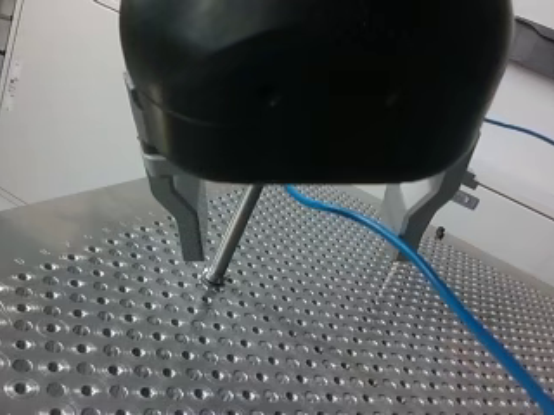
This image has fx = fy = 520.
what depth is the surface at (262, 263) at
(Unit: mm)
434 millimetres

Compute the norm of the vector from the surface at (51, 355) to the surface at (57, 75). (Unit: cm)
145.0 centimetres

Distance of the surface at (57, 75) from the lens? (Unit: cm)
151.9 centimetres

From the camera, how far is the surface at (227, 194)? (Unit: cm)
54.9 centimetres

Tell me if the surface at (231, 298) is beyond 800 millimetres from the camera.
Nope

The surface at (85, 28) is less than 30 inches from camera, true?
Nope

